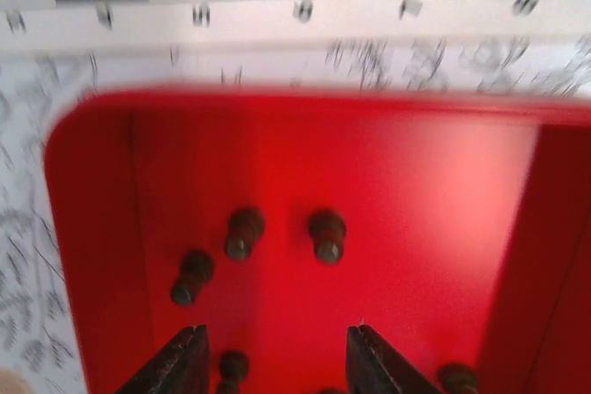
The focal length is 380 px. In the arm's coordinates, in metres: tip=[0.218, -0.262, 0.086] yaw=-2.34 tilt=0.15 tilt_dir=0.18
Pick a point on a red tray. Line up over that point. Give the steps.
Red tray: pixel (459, 178)
Where the gripper would land: (296, 230)
Offset right in the picture ≈ 0.063 m
Offset up in the picture ≈ 0.024 m
Picture right, in the arm's axes = (cos(yaw), sin(yaw)) = (cos(-2.34), sin(-2.34)) = (-0.696, -0.718)
Picture up, in the arm's axes = (-sin(yaw), cos(yaw)) = (0.718, -0.696)
Move = offset right * picture right + offset up * picture up = 0.063 * (-0.696, -0.718) + 0.024 * (0.718, -0.696) = (-0.027, -0.062) m
Target = tip + move = (0.218, -0.262) + (-0.027, -0.062) = (0.191, -0.324) m
Length of the move = sqrt((-0.027)^2 + (-0.062)^2) = 0.068 m
Lined up before moving (within 0.02 m)? 0.068 >= 0.02, so no
